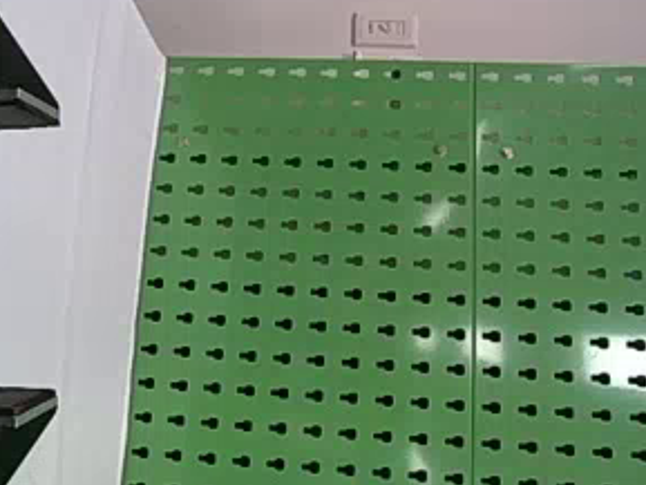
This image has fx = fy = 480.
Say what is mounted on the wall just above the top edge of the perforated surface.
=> A white rectangular fixture that looks like a switch or socket plate is on the wall just above it.
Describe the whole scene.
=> A green panel with rows of keyhole-shaped holes fills most of the view, with a vertical seam toward the right and bright reflections on its surface. A pale wall is above it and a white surface is to the left. Two dark pieces, likely the gripper's fingers, reach in from the left edge.
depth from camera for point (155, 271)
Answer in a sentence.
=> The estimated depth of point (155, 271) from the camera is 0.717m.
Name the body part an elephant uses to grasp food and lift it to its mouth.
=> An elephant uses its trunk to grasp food and lift it to its mouth.
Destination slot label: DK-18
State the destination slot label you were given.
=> DK-18
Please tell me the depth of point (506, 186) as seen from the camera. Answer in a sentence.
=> Point (506, 186) sits 0.762m from the camera.
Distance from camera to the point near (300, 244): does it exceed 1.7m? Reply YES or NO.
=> NO.
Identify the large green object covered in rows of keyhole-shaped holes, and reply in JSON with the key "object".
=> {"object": "pegboard"}
